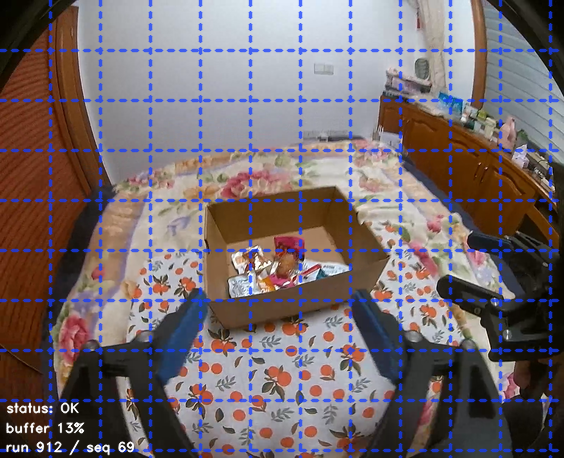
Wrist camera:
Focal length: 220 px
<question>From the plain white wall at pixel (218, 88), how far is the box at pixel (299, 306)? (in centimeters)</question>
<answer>approximately 161.4 cm</answer>
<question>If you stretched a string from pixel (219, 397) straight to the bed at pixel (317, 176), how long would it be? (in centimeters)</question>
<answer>approximately 78.6 cm</answer>
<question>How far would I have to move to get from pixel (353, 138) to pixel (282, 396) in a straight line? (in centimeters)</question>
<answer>approximately 199.4 cm</answer>
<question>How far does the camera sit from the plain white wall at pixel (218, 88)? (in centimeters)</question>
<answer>approximately 130.4 cm</answer>
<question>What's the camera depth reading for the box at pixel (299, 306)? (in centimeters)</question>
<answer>approximately 36.4 cm</answer>
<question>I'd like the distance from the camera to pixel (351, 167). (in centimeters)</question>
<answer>approximately 88.8 cm</answer>
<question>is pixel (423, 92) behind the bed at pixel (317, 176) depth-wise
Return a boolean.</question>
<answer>true</answer>
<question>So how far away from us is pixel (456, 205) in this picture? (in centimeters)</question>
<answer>approximately 69.6 cm</answer>
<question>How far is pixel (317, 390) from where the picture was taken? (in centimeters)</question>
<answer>approximately 28.7 cm</answer>
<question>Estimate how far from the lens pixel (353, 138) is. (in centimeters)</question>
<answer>approximately 177.3 cm</answer>
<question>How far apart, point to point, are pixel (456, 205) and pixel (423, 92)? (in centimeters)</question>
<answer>approximately 134.0 cm</answer>
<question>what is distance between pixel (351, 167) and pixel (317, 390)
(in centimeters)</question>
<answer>approximately 85.4 cm</answer>
